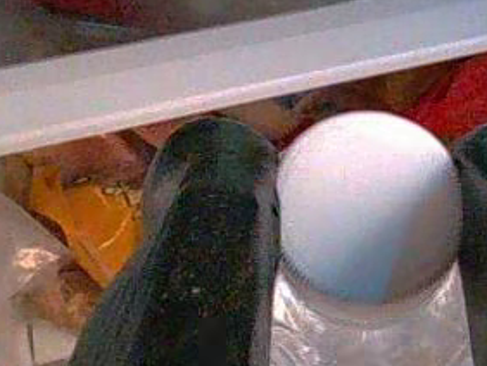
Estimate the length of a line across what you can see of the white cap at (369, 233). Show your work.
Physical size ≈ 2.6 cm
Edges: (369, 113), (369, 304)
Size in pixels = 304 - 113 = 191 px
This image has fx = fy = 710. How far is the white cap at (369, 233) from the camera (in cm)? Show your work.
Distance = focal length · physical size / size in pixels = 710 · 2.6 / 191 = 9.7 cm
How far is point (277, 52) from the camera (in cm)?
27.8
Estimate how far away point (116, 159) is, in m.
0.394
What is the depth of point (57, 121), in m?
0.255
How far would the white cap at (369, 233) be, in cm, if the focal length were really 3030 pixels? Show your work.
Distance = focal length · physical size / size in pixels = 3030 · 2.6 / 191 = 41.2 cm
